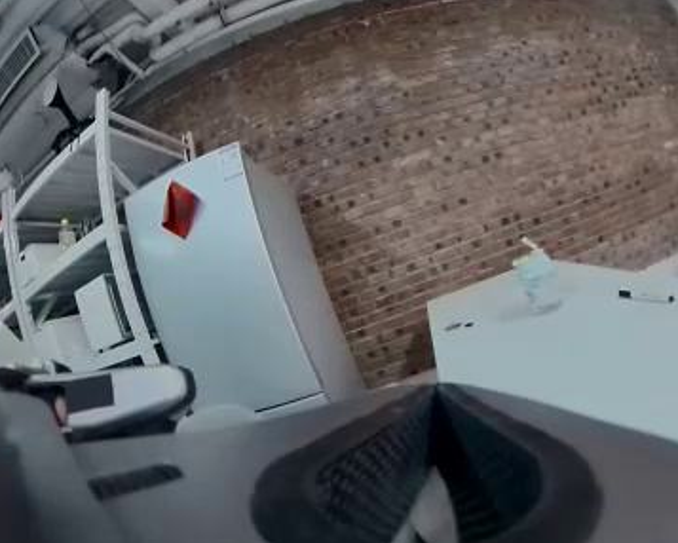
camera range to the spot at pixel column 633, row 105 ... 3 ft
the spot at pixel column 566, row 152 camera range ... 4 ft
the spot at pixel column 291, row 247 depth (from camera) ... 4 ft
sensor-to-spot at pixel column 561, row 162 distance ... 4 ft
